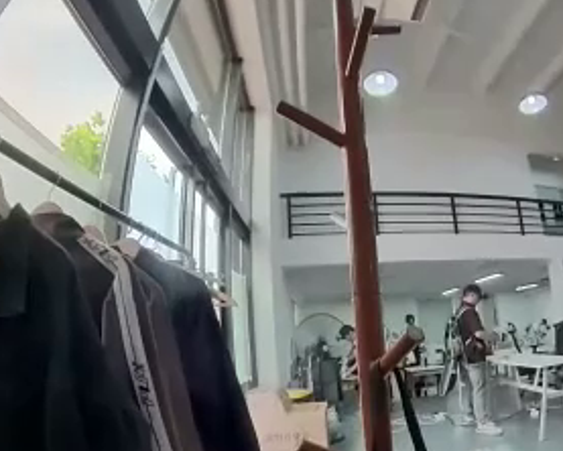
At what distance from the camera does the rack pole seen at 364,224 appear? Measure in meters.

about 0.339 meters

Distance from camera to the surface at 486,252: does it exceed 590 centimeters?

nope

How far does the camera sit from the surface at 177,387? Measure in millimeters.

about 587 millimeters

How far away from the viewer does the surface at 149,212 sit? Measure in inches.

about 70.2 inches

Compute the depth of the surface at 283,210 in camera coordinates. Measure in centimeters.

about 527.7 centimeters

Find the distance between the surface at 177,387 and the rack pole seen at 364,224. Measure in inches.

about 20.4 inches

